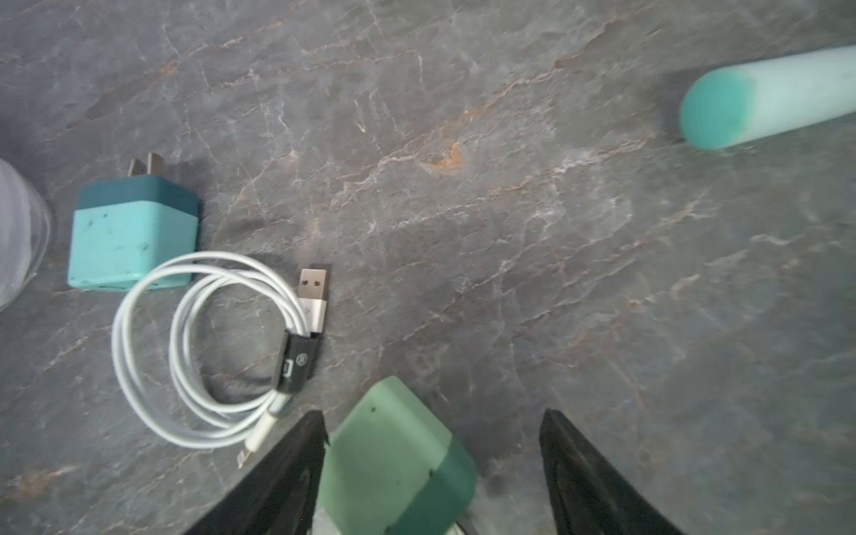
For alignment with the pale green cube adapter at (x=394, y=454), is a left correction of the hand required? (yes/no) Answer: yes
